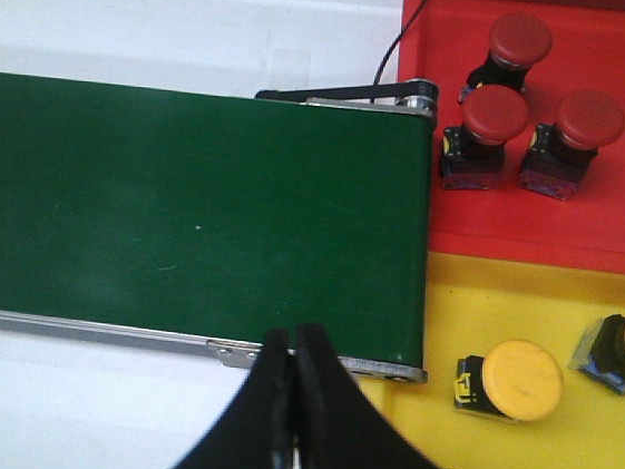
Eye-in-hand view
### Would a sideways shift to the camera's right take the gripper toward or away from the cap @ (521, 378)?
toward

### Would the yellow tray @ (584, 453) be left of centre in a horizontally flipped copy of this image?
yes

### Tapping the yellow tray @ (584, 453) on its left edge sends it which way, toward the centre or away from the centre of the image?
away from the centre

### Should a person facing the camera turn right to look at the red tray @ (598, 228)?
no

